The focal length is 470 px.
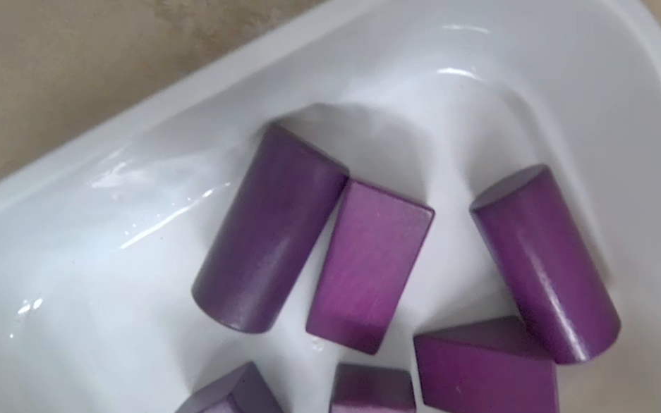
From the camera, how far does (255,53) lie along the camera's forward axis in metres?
0.111

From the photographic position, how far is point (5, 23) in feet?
0.609

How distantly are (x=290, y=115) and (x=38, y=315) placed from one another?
116mm

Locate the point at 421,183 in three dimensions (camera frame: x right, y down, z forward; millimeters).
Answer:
(34, -7, 172)

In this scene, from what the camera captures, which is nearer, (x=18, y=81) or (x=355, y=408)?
(x=355, y=408)

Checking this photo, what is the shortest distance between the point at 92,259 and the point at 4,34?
0.248 ft

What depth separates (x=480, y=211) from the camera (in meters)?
0.148

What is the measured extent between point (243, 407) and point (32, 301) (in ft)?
0.287

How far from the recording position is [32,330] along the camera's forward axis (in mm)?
190

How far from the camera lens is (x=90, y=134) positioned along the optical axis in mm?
117

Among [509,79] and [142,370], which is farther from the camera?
[142,370]

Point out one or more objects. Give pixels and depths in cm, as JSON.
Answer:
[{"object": "cylinder", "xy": [269, 228], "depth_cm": 15.0}, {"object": "wedge", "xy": [488, 377], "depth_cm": 14.7}]

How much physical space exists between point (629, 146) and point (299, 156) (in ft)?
0.308

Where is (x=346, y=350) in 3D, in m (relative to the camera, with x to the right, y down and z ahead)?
(0.007, 0.053, 0.181)

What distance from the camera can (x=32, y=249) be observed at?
168mm

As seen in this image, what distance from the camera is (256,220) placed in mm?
150

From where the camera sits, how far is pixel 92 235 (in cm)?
17.8

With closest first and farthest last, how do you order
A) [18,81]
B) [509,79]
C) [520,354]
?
[520,354] < [509,79] < [18,81]
